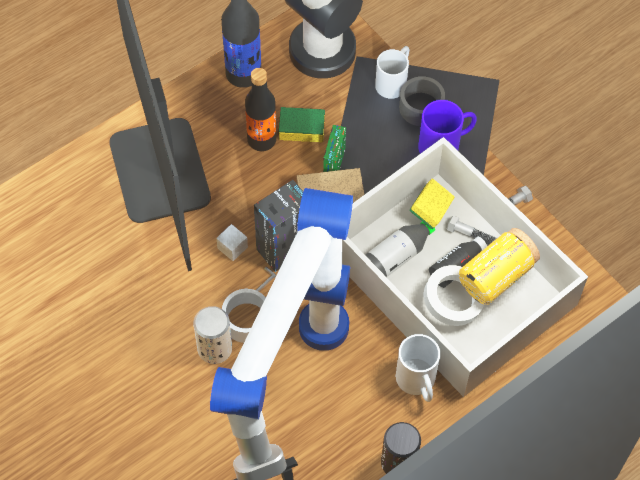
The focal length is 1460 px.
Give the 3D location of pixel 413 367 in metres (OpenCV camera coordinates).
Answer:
(0.177, 0.241, 2.765)

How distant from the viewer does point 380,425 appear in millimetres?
2713

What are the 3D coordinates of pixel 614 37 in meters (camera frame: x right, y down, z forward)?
(0.815, -0.560, 4.052)

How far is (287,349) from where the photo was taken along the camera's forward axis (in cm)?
278.5

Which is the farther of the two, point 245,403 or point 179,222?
point 179,222

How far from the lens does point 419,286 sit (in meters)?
2.846

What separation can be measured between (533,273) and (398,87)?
1.600 feet

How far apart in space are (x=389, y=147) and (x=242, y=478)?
0.866 metres

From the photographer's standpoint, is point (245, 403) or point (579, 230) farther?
point (579, 230)

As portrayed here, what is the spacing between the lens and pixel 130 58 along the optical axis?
2.932m

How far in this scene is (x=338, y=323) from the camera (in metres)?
2.773

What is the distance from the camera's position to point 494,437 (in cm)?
226.4

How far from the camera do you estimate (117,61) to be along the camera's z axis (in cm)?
399.8

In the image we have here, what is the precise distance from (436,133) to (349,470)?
689 millimetres

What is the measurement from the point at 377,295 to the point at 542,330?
321 millimetres

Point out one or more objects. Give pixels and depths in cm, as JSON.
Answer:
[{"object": "mug", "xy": [392, 72], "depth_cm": 308.3}]

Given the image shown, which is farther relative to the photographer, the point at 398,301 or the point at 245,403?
the point at 398,301

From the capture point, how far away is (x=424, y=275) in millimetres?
2858
